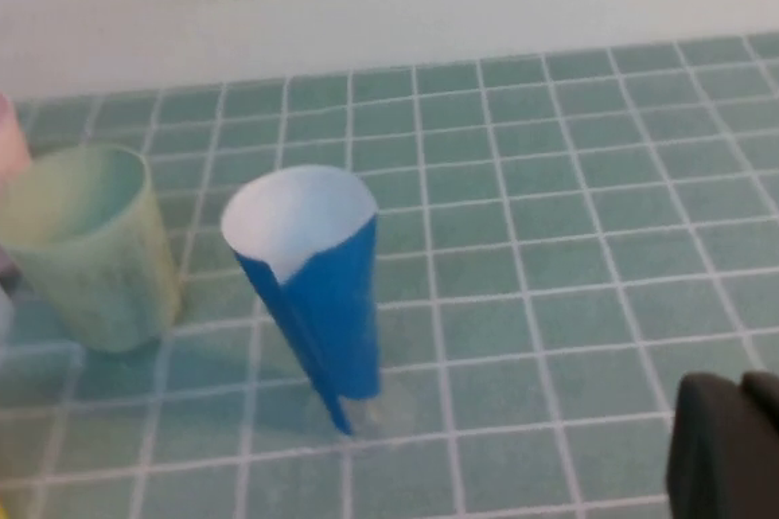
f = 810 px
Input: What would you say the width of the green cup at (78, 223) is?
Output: 0.071 metres
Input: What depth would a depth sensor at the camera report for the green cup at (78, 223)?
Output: 0.450 metres
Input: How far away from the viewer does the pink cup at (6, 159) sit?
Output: 0.470 metres
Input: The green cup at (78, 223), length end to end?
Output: 0.112 metres
